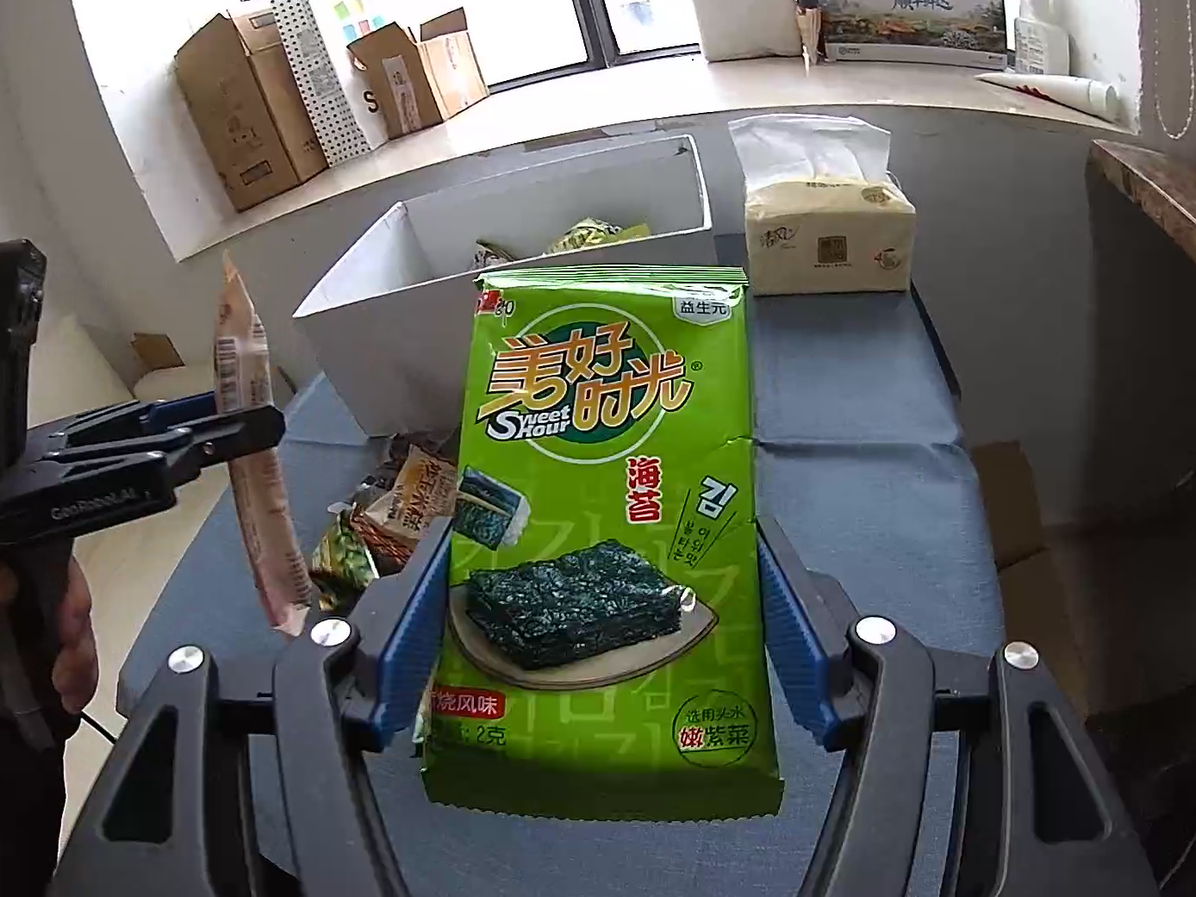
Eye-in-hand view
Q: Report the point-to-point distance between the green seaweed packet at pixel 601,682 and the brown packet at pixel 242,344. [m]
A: Roughly 0.193 meters in a straight line.
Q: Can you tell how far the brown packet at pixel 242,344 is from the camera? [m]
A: Maybe 0.186 meters.
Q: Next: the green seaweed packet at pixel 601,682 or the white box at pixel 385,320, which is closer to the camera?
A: Closer: the green seaweed packet
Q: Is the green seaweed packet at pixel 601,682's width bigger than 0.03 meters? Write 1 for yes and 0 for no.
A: 1
